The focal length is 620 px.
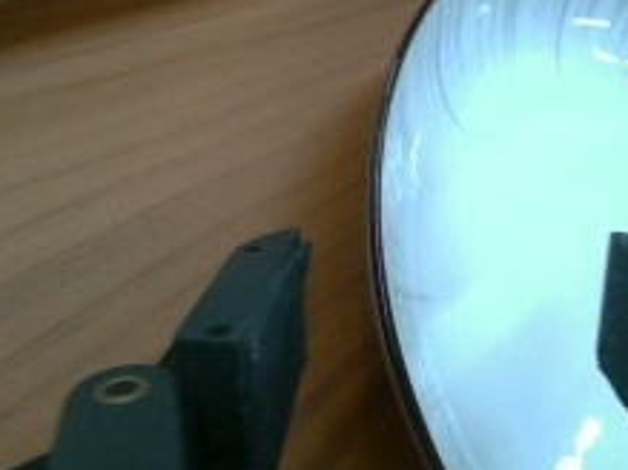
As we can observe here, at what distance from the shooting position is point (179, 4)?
136 mm

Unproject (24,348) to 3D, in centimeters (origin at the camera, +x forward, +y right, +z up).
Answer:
(10.5, -4.6, -1.8)

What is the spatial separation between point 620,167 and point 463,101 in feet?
0.192

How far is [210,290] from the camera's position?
0.266 ft

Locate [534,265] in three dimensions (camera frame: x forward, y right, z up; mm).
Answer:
(146, 54, -7)

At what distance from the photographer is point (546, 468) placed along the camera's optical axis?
12.9cm

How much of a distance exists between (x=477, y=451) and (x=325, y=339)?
3.9 cm

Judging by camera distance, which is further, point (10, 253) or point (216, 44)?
point (216, 44)

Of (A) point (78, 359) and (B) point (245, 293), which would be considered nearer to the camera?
(B) point (245, 293)

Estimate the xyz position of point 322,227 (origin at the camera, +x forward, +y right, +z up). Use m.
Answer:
(0.133, 0.002, 0.001)

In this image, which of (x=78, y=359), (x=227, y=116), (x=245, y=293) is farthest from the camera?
(x=227, y=116)

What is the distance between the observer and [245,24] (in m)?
0.142

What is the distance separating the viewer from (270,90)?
13.9 centimetres

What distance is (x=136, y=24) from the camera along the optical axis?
0.131 metres

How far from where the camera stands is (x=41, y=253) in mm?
111

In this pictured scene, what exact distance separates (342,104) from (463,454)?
0.268 feet

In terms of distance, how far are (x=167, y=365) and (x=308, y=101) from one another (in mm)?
85

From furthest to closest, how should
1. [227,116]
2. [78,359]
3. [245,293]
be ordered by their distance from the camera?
[227,116]
[78,359]
[245,293]

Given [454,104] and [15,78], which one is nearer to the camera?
[15,78]

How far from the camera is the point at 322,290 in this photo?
12.8cm

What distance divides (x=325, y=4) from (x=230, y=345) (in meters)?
0.109

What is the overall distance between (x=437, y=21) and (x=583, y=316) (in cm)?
7.9

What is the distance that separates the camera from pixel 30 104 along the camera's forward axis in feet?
0.387
